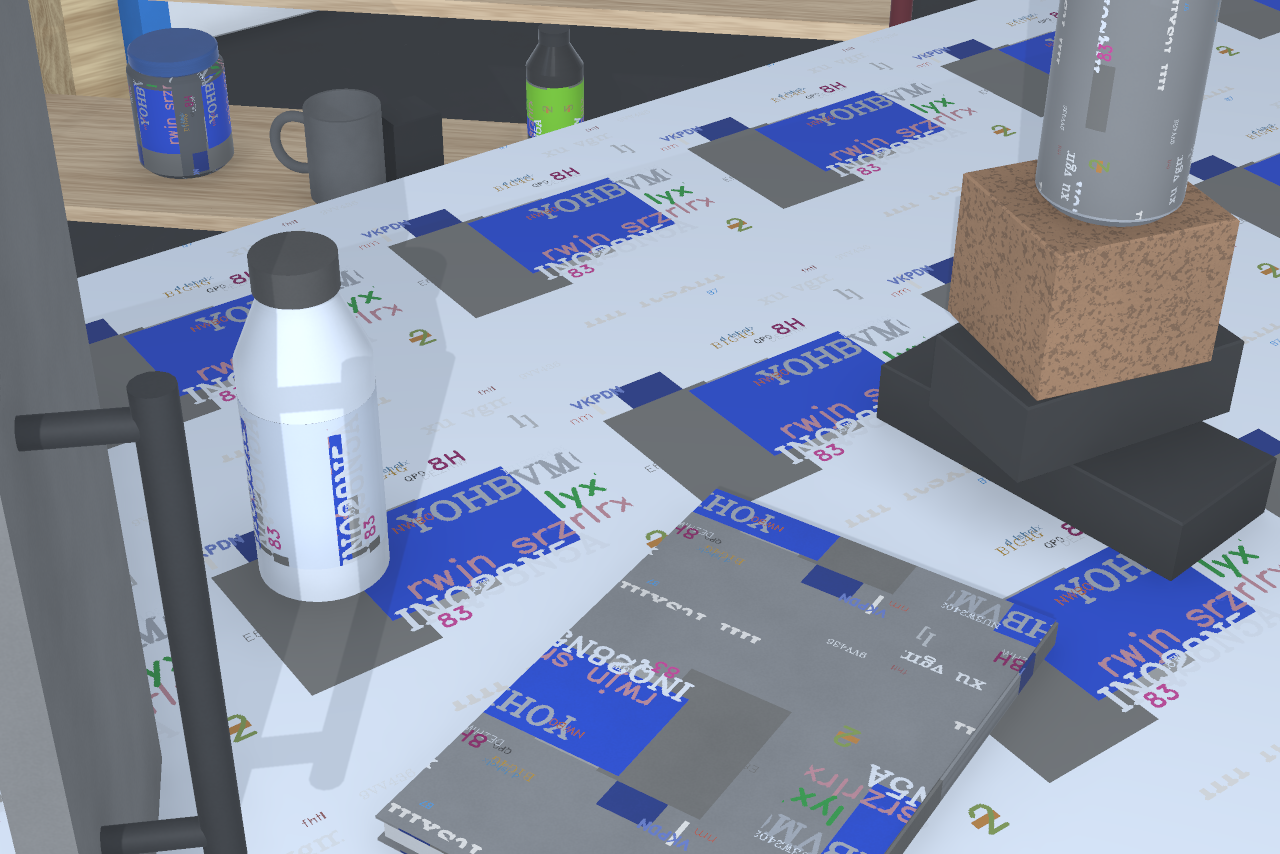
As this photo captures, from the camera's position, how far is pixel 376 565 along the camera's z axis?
72.4 centimetres

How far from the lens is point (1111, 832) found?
62.8cm

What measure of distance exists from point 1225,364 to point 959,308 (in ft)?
0.339

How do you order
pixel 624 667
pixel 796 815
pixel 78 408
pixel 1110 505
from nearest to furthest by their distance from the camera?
pixel 78 408 → pixel 796 815 → pixel 624 667 → pixel 1110 505

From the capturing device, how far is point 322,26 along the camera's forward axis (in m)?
2.734

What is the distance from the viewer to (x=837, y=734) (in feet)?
2.126

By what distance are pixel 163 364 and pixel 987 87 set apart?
0.482 metres

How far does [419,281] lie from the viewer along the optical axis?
904 mm

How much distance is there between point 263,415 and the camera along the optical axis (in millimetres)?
674

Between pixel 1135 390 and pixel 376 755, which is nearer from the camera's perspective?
pixel 376 755

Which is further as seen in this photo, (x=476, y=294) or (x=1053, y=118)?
(x=476, y=294)

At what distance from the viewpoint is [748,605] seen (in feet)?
2.300

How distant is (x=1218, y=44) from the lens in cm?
112.7

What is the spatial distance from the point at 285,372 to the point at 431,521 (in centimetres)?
11.4

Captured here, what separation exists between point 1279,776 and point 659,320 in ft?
1.129

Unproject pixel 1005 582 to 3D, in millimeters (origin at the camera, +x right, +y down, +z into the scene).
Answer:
(134, 57, 730)

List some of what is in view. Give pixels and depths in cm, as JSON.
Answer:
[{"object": "box", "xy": [1085, 285], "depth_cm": 69.6}]

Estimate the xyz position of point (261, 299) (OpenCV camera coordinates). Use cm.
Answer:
(-12.6, -4.2, 65.9)
